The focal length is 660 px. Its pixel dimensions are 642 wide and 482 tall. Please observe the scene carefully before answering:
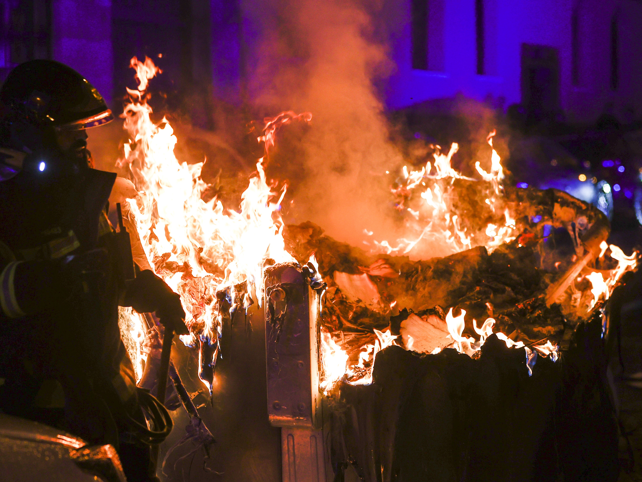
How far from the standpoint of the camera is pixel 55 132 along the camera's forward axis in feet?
7.13

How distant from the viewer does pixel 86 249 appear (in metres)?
2.21

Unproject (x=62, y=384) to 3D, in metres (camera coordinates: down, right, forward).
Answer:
(0.45, -0.80, 2.02)

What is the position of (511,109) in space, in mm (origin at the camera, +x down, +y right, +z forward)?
(-3483, 5056, 17707)

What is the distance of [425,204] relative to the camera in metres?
5.04

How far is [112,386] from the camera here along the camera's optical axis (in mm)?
2198

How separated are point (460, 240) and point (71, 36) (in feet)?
28.8

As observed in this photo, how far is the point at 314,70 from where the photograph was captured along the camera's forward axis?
8964 millimetres

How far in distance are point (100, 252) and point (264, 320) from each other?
33.9 inches

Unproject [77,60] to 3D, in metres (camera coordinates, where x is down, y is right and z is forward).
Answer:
(-3.06, -4.13, 11.00)

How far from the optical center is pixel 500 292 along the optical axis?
3.58 metres

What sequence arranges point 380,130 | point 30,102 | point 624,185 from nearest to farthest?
point 30,102
point 380,130
point 624,185

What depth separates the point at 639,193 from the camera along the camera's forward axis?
1406 cm

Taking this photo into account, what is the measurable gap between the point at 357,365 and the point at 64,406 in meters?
1.26

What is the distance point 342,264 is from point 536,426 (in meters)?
1.32

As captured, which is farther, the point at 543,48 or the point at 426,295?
the point at 543,48

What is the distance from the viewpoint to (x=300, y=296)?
8.54ft

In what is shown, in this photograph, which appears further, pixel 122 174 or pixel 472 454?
pixel 122 174

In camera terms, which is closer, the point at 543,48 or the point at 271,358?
the point at 271,358

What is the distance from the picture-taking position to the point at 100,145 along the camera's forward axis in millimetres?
8436

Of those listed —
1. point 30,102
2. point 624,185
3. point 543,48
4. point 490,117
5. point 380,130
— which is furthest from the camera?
point 543,48

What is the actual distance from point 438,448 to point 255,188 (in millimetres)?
1493

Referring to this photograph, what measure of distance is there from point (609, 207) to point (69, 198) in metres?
12.6
